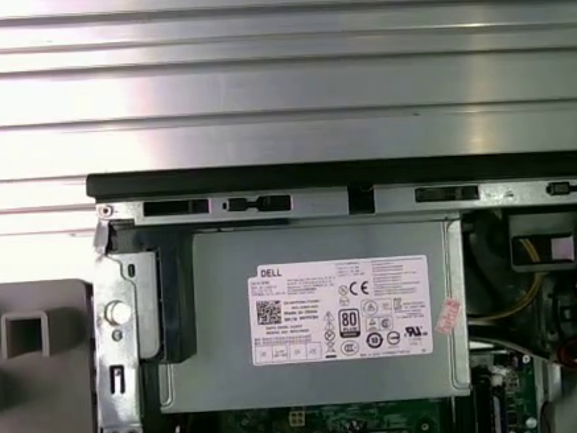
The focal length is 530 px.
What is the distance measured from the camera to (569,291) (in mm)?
356

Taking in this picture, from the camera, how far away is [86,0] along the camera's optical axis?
0.397m

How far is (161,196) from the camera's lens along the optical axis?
8.53 inches

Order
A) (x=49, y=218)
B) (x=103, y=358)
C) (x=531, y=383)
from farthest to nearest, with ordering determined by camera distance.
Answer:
(x=49, y=218)
(x=531, y=383)
(x=103, y=358)

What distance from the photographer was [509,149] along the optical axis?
15.32 inches

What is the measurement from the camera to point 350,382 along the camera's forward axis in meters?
0.219

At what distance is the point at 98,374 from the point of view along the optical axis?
20.7 cm

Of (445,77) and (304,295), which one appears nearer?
(304,295)

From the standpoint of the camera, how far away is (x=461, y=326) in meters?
0.221

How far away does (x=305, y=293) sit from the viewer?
0.731ft

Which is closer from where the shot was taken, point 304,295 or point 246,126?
point 304,295

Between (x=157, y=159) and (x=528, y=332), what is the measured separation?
0.295 meters

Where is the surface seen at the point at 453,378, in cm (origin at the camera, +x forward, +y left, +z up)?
(21.9, -7.1, -7.0)

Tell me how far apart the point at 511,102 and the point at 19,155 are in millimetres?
364

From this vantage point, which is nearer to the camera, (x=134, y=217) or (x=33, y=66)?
(x=134, y=217)

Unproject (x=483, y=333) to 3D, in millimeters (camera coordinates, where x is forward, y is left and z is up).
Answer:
(358, -137, -82)

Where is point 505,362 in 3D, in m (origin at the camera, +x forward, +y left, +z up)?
(0.356, -0.152, -0.102)

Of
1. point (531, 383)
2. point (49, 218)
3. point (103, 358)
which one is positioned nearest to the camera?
point (103, 358)

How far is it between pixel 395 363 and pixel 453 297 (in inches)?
1.49

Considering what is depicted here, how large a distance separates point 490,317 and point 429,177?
0.614 ft

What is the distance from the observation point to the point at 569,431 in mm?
366

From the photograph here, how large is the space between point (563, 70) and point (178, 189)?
1.050ft

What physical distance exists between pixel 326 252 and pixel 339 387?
0.058 m
